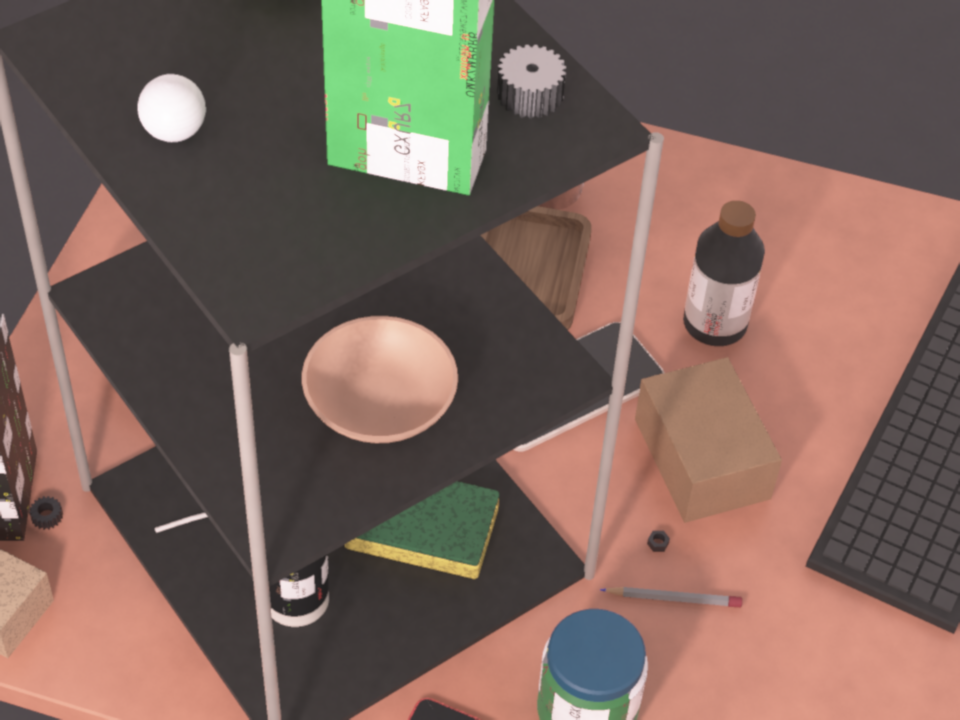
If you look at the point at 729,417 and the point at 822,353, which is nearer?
the point at 729,417

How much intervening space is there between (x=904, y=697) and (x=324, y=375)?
0.538 metres

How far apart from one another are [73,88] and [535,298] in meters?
0.394

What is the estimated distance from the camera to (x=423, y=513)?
1.584 m

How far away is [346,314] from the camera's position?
1420mm

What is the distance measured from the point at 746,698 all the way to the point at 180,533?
0.476 m

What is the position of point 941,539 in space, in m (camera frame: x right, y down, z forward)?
(0.381, 0.148, 1.607)

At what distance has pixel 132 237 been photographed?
1.799 meters

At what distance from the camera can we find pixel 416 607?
61.39 inches

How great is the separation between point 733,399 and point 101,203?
62.5 centimetres

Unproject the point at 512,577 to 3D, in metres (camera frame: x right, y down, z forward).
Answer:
(0.026, 0.177, 1.580)

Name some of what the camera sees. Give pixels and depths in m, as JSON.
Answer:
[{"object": "sponge", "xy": [438, 531], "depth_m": 1.574}, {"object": "gear", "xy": [531, 81], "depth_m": 1.186}]

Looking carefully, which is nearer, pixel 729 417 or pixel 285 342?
pixel 285 342

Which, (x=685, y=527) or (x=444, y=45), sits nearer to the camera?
(x=444, y=45)

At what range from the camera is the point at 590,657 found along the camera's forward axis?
1439 millimetres

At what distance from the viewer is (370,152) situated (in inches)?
45.27

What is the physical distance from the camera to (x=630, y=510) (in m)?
1.634

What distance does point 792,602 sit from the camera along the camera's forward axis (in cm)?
158.4
